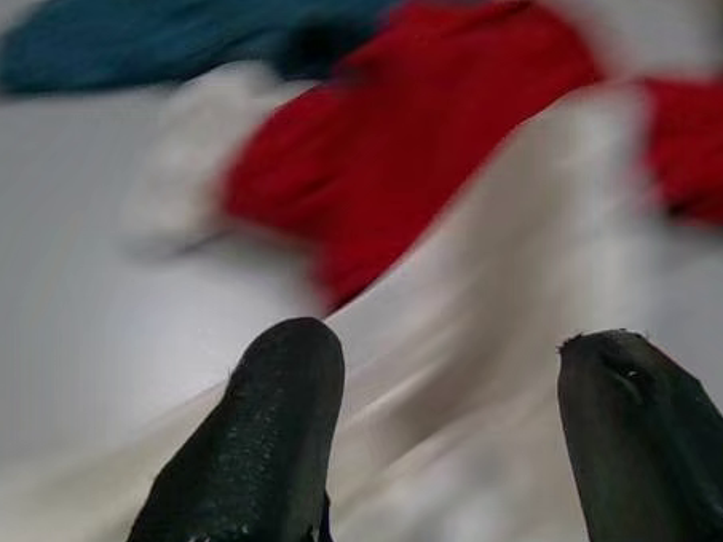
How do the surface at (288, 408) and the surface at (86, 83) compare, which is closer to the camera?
The surface at (288, 408).
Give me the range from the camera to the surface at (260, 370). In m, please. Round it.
0.08 metres.
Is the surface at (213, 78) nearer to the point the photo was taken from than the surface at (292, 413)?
No.
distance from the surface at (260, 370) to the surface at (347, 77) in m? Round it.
0.25 metres.
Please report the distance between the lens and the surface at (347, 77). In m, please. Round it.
0.31 metres.
